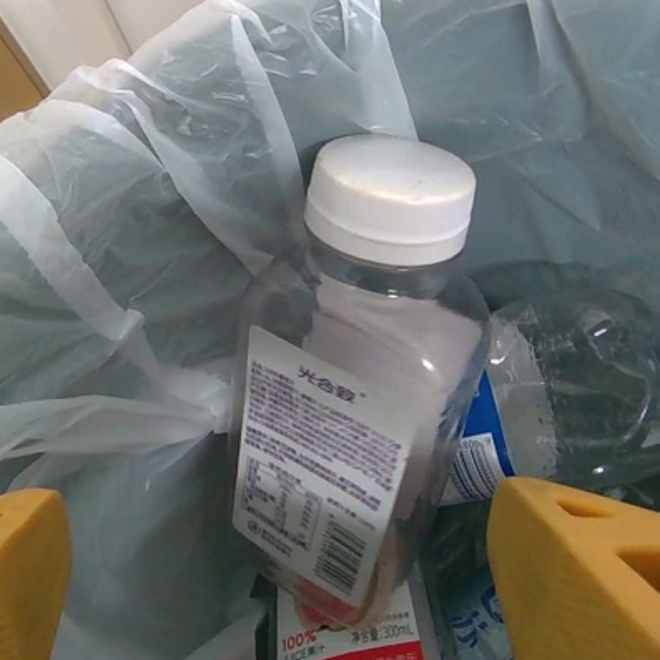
Input: to reach the bin at pixel column 75, row 261 do the jaws go right? (Y/N)
Output: N
Input: Vertical offset of the bin at pixel column 75, row 261 w.r.t. gripper axis, end-effector frame. Measure in cm.
Output: Up: 1.5 centimetres
Input: distance camera the bin at pixel column 75, row 261
Measure in cm.
Output: About 13.6 centimetres
